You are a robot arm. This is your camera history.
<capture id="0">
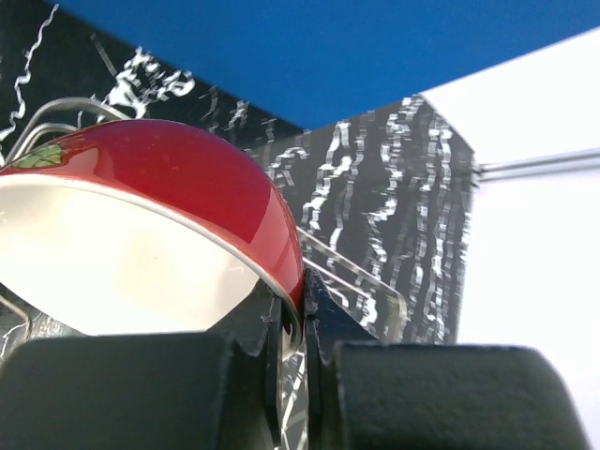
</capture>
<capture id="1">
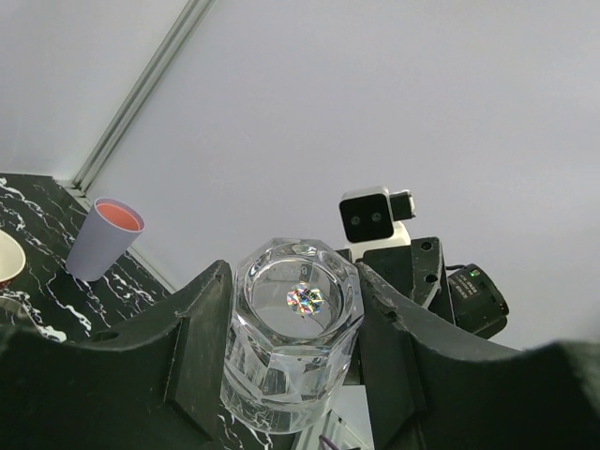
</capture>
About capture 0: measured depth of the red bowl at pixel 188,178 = 9.7 centimetres
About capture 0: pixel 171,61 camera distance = 30.7 centimetres
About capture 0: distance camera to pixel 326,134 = 43.5 centimetres
